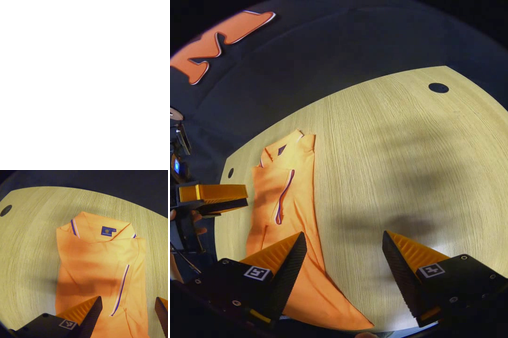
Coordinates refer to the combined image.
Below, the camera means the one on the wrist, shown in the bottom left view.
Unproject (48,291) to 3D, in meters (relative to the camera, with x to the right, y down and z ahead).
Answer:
(-0.085, 0.085, 0.209)

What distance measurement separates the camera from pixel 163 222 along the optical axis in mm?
316

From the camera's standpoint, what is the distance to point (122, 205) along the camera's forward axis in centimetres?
31.8

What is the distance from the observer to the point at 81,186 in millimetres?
315

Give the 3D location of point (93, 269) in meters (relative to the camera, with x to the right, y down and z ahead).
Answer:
(0.021, 0.038, 0.224)

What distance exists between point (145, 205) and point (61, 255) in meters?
0.357

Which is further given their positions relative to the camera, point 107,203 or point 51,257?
point 107,203

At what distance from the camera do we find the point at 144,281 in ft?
0.738

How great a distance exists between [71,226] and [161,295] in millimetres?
328

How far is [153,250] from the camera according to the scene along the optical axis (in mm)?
263

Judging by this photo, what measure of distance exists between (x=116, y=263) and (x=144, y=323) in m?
0.198

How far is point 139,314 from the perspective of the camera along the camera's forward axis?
0.189 metres

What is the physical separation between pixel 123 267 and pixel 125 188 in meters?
0.297

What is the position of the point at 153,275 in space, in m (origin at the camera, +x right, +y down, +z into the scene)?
(0.185, 0.070, 0.232)

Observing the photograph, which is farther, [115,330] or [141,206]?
[141,206]

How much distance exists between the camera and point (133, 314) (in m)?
0.190

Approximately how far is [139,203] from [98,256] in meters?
0.292

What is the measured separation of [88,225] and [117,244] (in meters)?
0.094

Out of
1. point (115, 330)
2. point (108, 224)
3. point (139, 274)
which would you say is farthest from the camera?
point (108, 224)

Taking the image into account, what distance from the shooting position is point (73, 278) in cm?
21.8

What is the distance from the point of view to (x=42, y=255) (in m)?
0.235

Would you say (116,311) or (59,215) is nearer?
(116,311)

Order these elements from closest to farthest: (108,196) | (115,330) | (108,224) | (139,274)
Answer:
(115,330) → (139,274) → (108,224) → (108,196)
